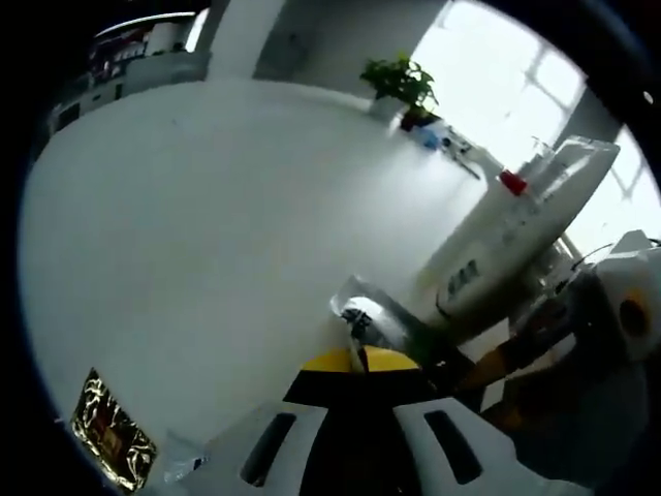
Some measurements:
**Estimate, in the real 3D scene, the distance from the spot at pixel (416, 352) to the spot at pixel (337, 358). In inches, please.**
2.7

**Estimate, in the real 3D scene, the distance from the spot at pixel (199, 225) to the spot at pixel (479, 252). In inches, please.**
7.9

**Estimate, in the real 3D scene, the distance from the spot at pixel (205, 125) to the spot at pixel (443, 127). In inches, please.**
35.2

